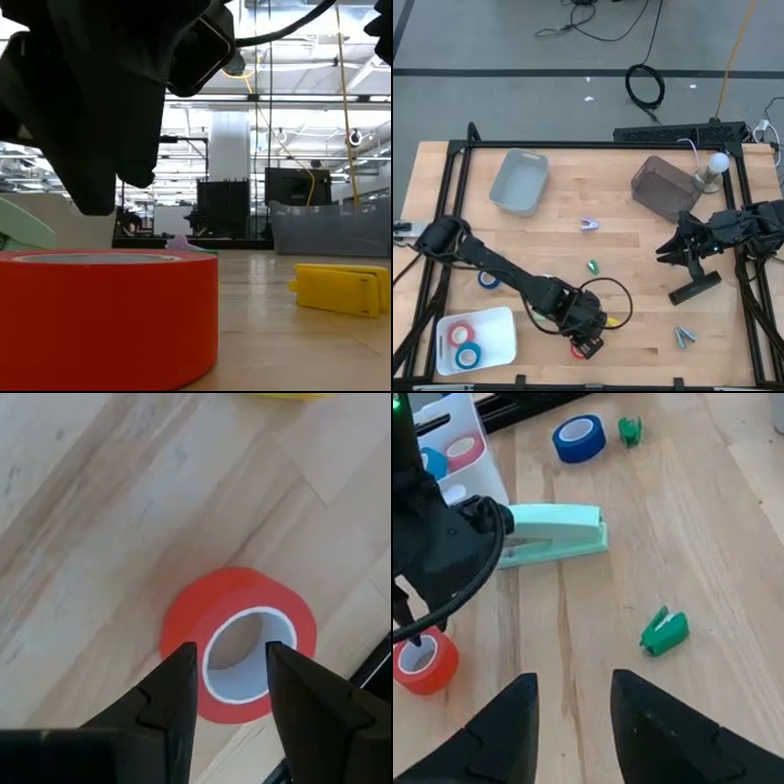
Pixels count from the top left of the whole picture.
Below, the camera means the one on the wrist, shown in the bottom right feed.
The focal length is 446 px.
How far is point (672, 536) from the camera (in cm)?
41.2
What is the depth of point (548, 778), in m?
0.322
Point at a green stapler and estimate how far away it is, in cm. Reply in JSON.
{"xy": [548, 533], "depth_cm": 42.5}
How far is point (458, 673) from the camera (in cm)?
41.3
